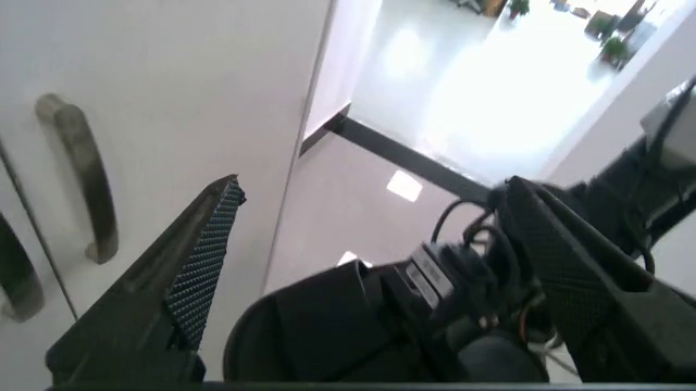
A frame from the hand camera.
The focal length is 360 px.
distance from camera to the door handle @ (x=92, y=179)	14.4 centimetres
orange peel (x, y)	not in this picture
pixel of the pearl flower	can't see any pearl flower
